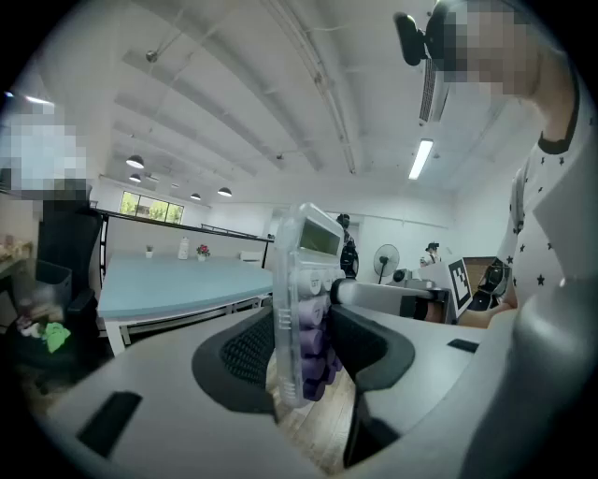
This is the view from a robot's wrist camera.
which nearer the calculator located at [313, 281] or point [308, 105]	The calculator located at [313, 281].
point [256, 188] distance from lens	18 ft.
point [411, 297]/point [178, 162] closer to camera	Point [411, 297].
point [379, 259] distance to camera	10 ft.
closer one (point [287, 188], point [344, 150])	Point [344, 150].
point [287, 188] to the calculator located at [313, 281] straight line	17 ft.
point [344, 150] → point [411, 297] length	12 ft.
